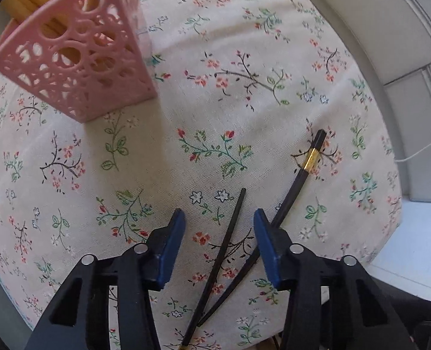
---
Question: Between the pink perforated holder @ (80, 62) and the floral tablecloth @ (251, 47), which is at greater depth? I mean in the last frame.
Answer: The floral tablecloth.

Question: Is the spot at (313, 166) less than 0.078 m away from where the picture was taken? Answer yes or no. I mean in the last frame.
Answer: No.

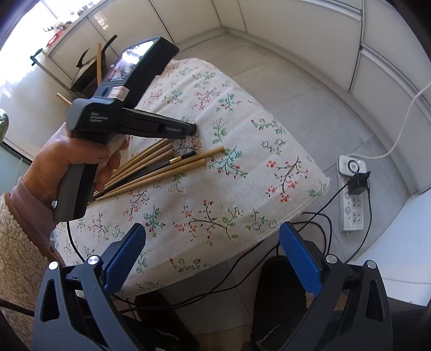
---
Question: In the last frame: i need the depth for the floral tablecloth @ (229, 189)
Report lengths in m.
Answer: 0.199 m.

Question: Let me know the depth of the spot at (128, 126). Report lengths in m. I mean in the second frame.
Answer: 0.124 m.

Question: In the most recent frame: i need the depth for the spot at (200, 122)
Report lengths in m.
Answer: 0.258 m.

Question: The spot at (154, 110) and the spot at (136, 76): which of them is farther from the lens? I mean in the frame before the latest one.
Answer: The spot at (154, 110).

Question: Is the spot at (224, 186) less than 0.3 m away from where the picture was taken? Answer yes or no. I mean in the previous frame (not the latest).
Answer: Yes.

